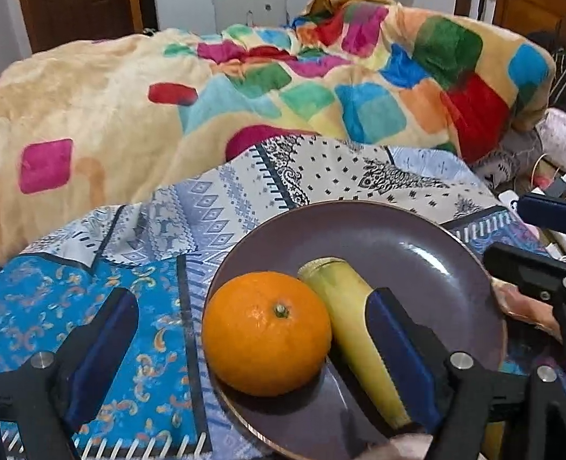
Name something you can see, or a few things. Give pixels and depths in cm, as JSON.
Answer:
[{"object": "brown plate", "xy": [403, 244], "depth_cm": 24.5}, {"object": "orange", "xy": [266, 333], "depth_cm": 14.6}, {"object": "yellow stalk", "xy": [352, 320], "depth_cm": 17.5}]

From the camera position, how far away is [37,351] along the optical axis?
18.0cm

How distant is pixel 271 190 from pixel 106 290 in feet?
0.655

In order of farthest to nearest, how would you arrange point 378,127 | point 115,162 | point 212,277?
point 378,127
point 115,162
point 212,277

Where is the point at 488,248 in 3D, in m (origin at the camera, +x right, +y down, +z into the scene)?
(0.096, 0.011, 0.134)

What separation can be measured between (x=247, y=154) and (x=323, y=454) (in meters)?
0.316

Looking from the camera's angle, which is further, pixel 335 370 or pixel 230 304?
pixel 335 370

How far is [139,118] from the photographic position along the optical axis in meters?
0.426

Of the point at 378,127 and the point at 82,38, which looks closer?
the point at 378,127

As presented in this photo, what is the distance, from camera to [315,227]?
25.5 cm

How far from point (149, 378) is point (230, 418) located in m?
0.057

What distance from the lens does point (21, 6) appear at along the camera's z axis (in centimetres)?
140.8

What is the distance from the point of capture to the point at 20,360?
0.564ft

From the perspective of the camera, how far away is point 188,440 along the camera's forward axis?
0.513 feet

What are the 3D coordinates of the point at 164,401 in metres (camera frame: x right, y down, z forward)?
(-0.068, 0.105, 0.171)

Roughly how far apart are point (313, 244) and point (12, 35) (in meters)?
2.715

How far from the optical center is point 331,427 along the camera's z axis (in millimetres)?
157

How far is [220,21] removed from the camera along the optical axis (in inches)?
53.42
